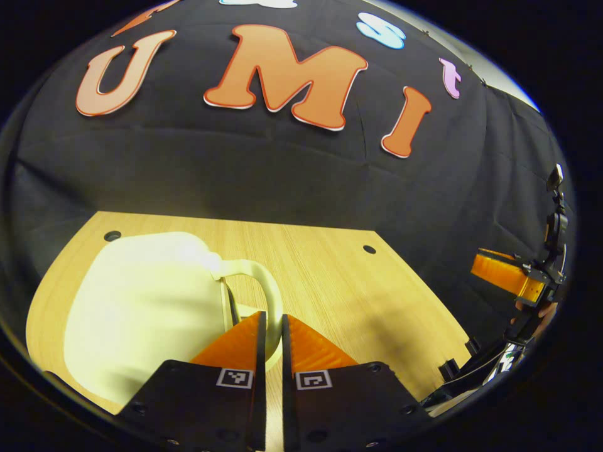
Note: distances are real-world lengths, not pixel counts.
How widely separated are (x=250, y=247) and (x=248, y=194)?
17.7 centimetres

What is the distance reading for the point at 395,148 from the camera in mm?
573

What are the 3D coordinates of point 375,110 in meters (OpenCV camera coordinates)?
(0.228, -0.377, 0.468)

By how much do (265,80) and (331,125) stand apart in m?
0.22

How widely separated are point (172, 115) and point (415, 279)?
0.95m

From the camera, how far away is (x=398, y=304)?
499mm

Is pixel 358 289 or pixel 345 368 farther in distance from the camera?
pixel 358 289

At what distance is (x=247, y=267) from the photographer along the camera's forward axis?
0.17 metres

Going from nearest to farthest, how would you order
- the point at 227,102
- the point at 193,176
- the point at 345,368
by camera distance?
the point at 345,368 → the point at 227,102 → the point at 193,176

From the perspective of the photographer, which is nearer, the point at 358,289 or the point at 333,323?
the point at 333,323

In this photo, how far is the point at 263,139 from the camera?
0.46 m

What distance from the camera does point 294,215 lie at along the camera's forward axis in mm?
661

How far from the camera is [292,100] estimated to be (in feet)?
1.32

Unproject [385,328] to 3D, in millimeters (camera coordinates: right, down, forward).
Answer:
(221, 285, 411)

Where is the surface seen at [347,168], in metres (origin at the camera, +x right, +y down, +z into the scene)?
(0.143, -0.199, 0.585)

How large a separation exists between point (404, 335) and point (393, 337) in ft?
0.13

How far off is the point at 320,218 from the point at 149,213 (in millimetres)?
569

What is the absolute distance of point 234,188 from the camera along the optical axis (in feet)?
1.75

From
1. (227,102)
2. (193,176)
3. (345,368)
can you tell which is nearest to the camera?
(345,368)

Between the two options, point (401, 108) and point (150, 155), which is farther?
point (401, 108)

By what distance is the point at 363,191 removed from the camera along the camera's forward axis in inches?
26.14

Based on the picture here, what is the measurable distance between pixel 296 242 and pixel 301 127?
402 millimetres

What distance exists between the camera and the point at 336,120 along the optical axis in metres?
0.47
